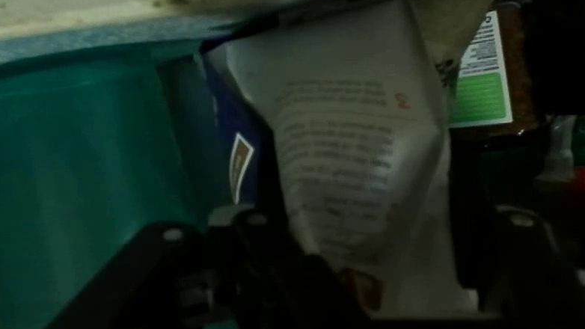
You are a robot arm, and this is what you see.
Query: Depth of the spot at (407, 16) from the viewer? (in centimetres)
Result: It's 15.5 centimetres away.
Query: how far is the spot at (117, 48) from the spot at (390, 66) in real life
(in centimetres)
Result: About 9.2 centimetres.
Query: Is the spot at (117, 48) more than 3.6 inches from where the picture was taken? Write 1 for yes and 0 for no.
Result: 1
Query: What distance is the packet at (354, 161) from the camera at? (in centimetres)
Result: Somewhere near 14.6 centimetres.
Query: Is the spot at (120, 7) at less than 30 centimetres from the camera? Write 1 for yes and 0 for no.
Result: 1
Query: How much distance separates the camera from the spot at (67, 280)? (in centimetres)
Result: 17.6 centimetres.
